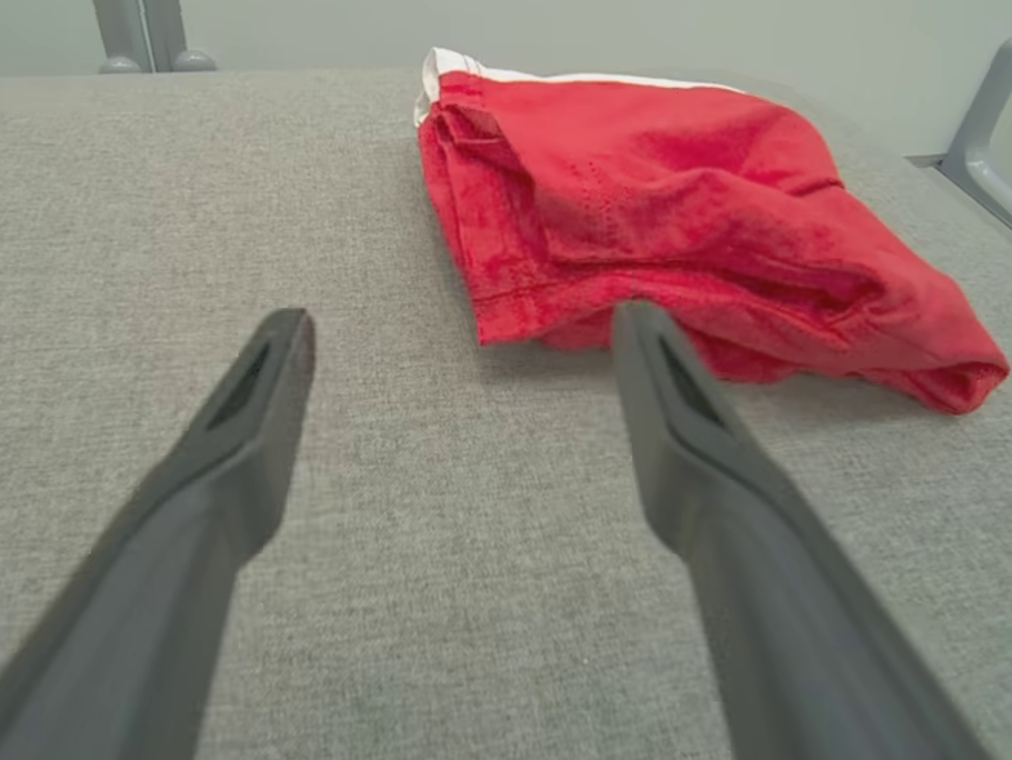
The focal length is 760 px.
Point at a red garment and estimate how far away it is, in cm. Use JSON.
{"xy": [623, 191], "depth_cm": 18.6}
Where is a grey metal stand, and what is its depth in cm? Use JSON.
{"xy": [971, 173], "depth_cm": 94.7}
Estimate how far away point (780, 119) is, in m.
0.282
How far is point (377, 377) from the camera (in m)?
0.209
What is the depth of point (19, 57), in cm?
63.0
